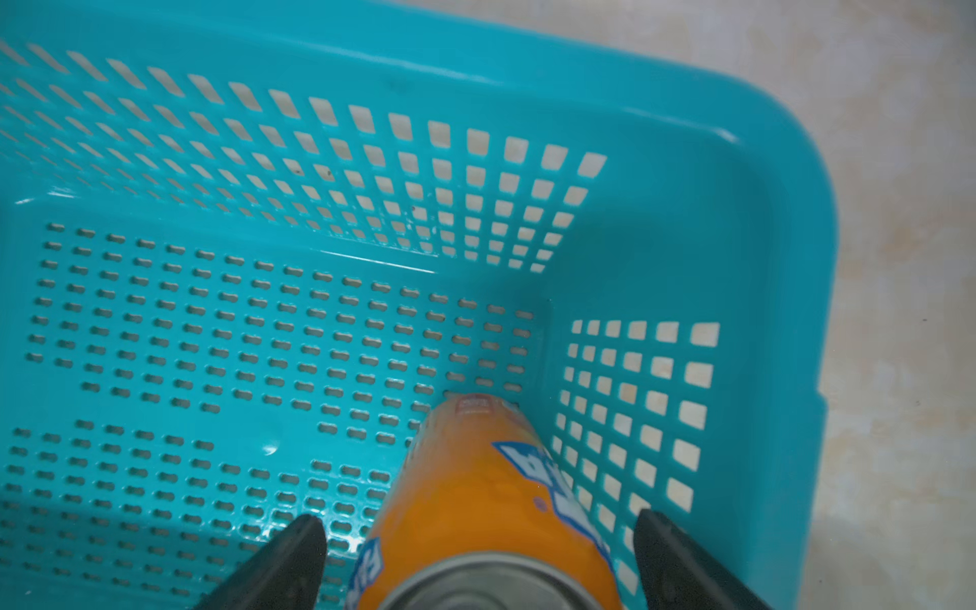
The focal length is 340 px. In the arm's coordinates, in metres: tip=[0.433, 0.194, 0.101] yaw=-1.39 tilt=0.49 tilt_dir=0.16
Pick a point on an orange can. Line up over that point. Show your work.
Orange can: at (483, 537)
Where the gripper would land: (483, 519)
Error right in the picture ≈ 0.000 m
Error up in the picture ≈ 0.009 m, ignoring height (the point only appears below the landing spot because of the viewpoint)
Picture right, in the arm's axes = (cos(yaw), sin(yaw)) = (cos(-1.39), sin(-1.39)) = (0.180, -0.984)
Picture up, in the arm's axes = (-sin(yaw), cos(yaw)) = (0.984, 0.180)
Move = error right × picture right + error up × picture up = 0.000 × (0.180, -0.984) + 0.009 × (0.984, 0.180) = (0.009, 0.002) m
New position = tip + move = (0.433, 0.194) + (0.009, 0.002) = (0.442, 0.196) m
Length of the move = √(0.009² + 0.002²) = 0.009 m
Already lined up (within 0.02 m)? 0.009 < 0.02, so yes
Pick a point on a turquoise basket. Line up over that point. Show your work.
Turquoise basket: at (337, 212)
Where the gripper would land: (483, 519)
Error right in the picture ≈ -0.066 m
Error up in the picture ≈ 0.099 m
Picture right, in the arm's axes = (cos(yaw), sin(yaw)) = (cos(-1.39), sin(-1.39)) = (0.180, -0.984)
Picture up, in the arm's axes = (-sin(yaw), cos(yaw)) = (0.984, 0.180)
Move = error right × picture right + error up × picture up = -0.066 × (0.180, -0.984) + 0.099 × (0.984, 0.180) = (0.086, 0.083) m
New position = tip + move = (0.433, 0.194) + (0.086, 0.083) = (0.519, 0.277) m
Length of the move = √(0.086² + 0.083²) = 0.120 m
Already lined up (within 0.02 m)? 0.120 ≥ 0.02, so no
